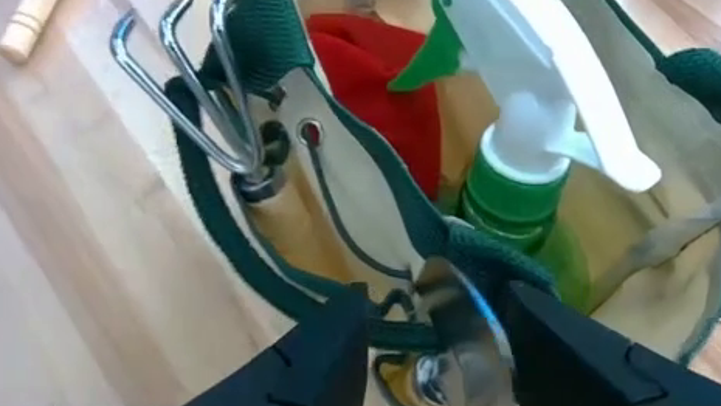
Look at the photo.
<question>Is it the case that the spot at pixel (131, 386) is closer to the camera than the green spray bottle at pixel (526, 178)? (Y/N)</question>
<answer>N.</answer>
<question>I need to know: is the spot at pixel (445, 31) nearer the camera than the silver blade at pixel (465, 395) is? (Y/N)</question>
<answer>N.</answer>
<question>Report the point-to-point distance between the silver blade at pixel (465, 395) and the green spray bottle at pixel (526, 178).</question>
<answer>I get 69 mm.</answer>
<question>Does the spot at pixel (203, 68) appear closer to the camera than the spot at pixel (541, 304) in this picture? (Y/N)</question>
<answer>N.</answer>
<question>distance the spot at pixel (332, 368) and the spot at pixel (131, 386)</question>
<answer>It comes to 216 mm.</answer>
